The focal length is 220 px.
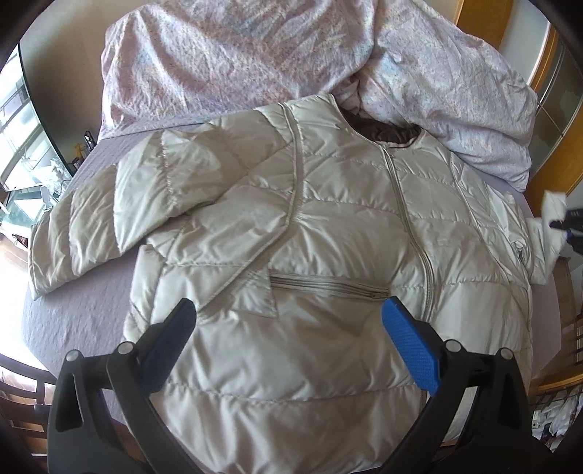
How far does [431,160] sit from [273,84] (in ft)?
1.072

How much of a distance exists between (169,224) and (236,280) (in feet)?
0.356

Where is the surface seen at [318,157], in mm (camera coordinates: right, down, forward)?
(40, -113, 302)

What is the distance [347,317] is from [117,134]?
540 mm

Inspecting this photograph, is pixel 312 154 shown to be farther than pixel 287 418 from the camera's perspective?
Yes

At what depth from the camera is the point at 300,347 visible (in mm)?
149

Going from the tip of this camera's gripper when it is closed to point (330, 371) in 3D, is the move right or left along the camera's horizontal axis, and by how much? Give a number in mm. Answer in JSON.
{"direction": "right", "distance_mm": 30}

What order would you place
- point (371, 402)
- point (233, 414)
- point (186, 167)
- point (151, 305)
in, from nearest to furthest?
point (233, 414)
point (371, 402)
point (151, 305)
point (186, 167)

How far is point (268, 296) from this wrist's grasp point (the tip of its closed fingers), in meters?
0.043

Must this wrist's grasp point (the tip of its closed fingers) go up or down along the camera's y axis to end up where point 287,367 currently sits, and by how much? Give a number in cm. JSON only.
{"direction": "down", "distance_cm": 5.6}

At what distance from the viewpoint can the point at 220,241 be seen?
201 millimetres

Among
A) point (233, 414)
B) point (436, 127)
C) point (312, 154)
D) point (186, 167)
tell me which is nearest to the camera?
point (233, 414)

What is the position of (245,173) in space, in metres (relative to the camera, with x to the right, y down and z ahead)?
(-0.055, -0.078, 0.265)

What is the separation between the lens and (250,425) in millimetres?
114

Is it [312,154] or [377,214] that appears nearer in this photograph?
[377,214]

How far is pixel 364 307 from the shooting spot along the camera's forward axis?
18.7 cm

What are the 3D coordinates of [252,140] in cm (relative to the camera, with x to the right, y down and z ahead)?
(-5.5, -14.0, 30.2)

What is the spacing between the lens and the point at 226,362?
13.9cm

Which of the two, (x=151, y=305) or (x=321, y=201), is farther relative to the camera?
(x=321, y=201)

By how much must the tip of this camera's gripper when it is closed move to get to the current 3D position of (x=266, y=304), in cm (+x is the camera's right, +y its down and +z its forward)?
(-1.8, 1.6, 3.4)

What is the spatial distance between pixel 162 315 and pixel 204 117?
1.178 ft

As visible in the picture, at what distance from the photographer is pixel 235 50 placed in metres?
0.275

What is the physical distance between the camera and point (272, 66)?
0.301 metres

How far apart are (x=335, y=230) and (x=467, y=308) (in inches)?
7.00

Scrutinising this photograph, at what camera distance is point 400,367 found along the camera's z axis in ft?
0.529

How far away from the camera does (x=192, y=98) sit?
336mm

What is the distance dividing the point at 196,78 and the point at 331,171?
0.312 m
